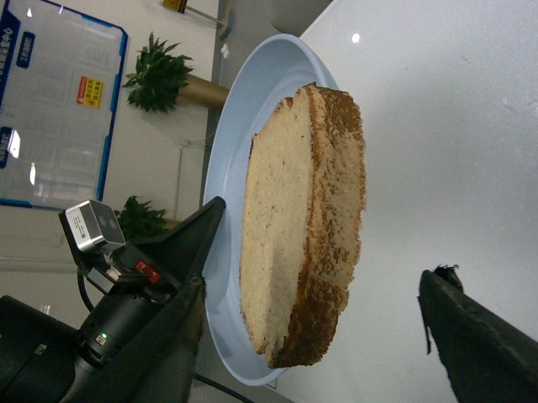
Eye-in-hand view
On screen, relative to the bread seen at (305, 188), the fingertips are lower.
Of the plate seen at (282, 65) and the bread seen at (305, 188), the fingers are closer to the bread.
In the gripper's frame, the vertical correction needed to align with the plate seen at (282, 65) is 4.2 cm up.
